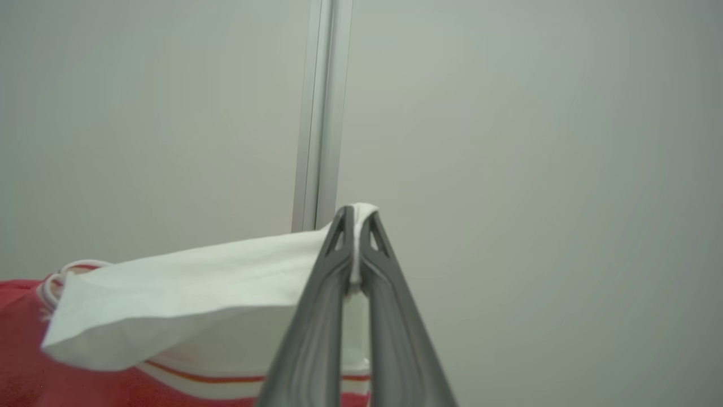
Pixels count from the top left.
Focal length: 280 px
- camera depth of the strip seen at (322, 113): 0.46m
- the surface at (658, 147) depth: 0.38m
- the surface at (105, 203) depth value: 0.51m
- estimated 3D distance, the surface at (312, 146) to the surface at (658, 147): 0.51m
- the surface at (312, 146) distance from viewpoint: 0.45m
